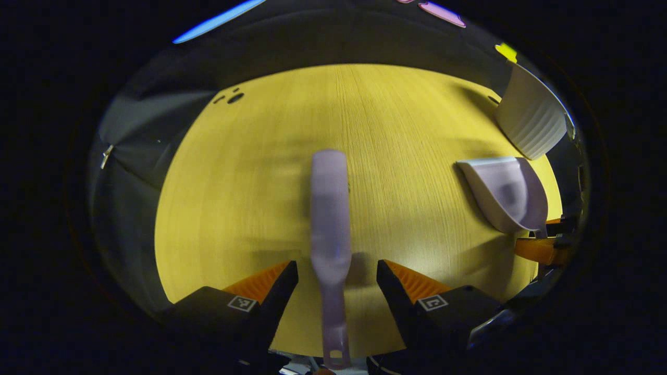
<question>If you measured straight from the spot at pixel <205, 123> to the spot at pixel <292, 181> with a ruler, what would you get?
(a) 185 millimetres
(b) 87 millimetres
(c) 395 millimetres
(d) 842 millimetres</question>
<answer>(c) 395 millimetres</answer>
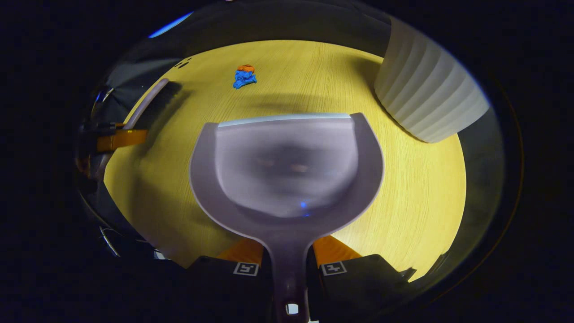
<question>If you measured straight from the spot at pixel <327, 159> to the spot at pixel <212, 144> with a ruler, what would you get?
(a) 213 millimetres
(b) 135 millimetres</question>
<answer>(b) 135 millimetres</answer>
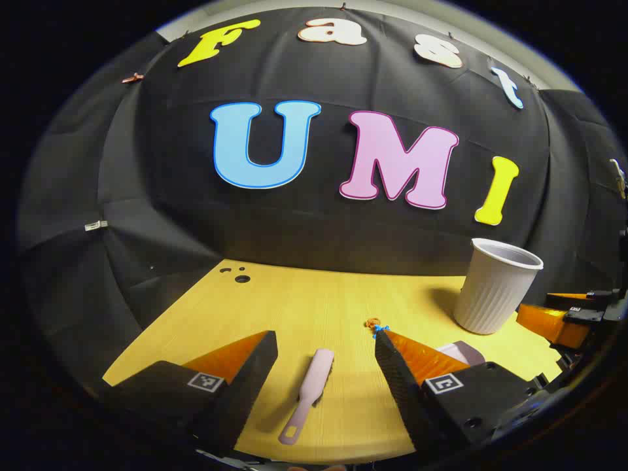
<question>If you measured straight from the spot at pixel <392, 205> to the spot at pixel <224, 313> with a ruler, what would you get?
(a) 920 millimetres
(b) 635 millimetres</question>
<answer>(b) 635 millimetres</answer>
